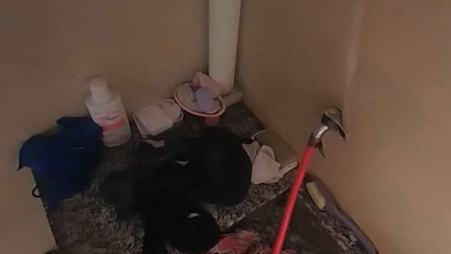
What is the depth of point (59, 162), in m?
0.687
